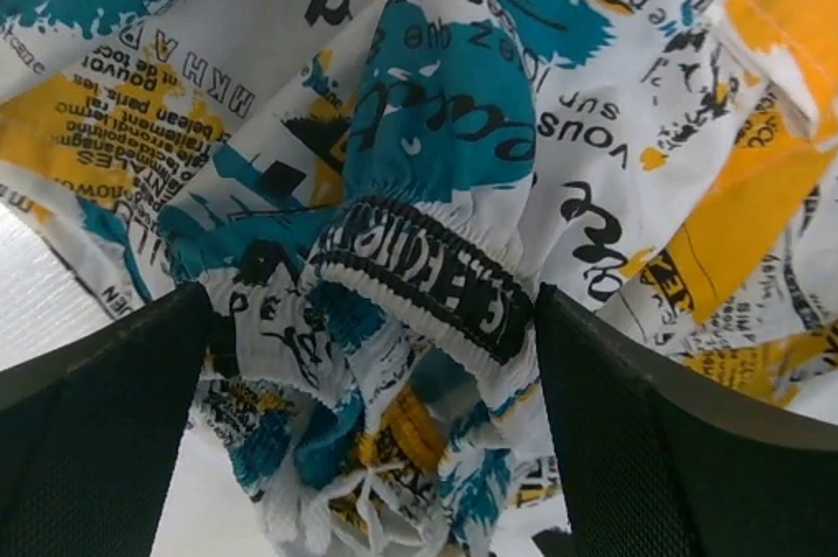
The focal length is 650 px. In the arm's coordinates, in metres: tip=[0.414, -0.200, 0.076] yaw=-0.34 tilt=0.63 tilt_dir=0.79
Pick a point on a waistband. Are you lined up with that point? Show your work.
Waistband: pixel (419, 285)
Spot straight below the gripper: (363, 299)
Offset right in the image ≈ 0.007 m
Offset up in the image ≈ 0.011 m
Image right, in the arm's axes = (cos(yaw), sin(yaw)) = (cos(-0.34), sin(-0.34)) = (0.943, -0.333)
Image up, in the arm's axes = (-sin(yaw), cos(yaw)) = (0.333, 0.943)
Move = offset right · image right + offset up · image up = 0.007 · (0.943, -0.333) + 0.011 · (0.333, 0.943) = (0.010, 0.008) m
New position = tip + move = (0.414, -0.200) + (0.010, 0.008) = (0.424, -0.192) m
Length of the move = √(0.010² + 0.008²) = 0.013 m
Lined up (within 0.02 m)? 0.013 < 0.02, so yes
